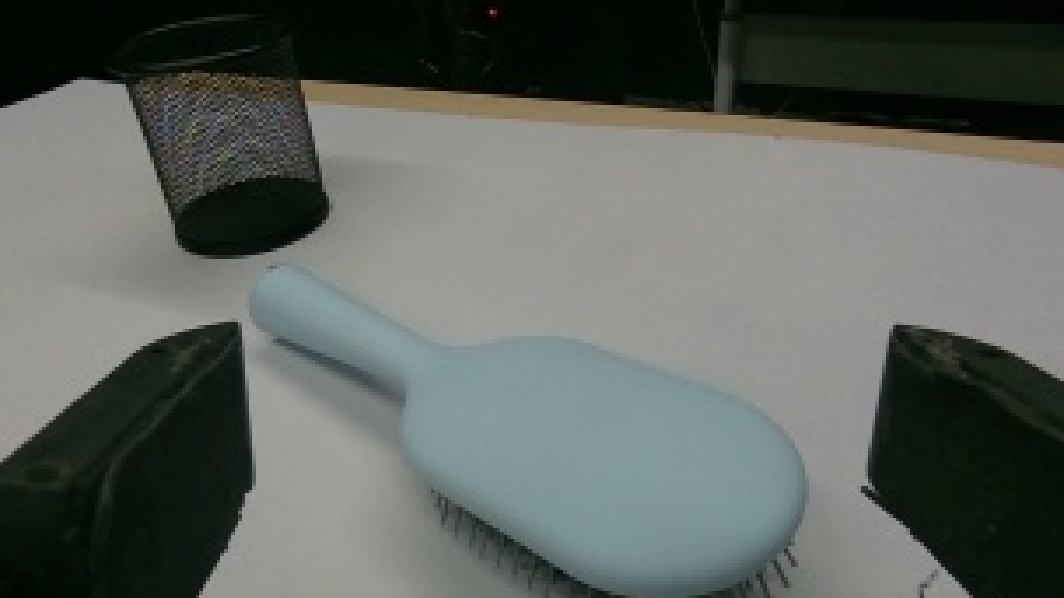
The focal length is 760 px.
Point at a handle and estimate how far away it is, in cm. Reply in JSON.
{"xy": [299, 305], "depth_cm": 28.9}
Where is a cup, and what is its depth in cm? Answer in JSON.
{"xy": [208, 71], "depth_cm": 32.9}
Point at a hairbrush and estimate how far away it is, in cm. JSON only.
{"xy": [610, 470], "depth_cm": 18.2}
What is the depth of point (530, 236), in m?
0.373
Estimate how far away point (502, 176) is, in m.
0.433
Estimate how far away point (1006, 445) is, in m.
0.074
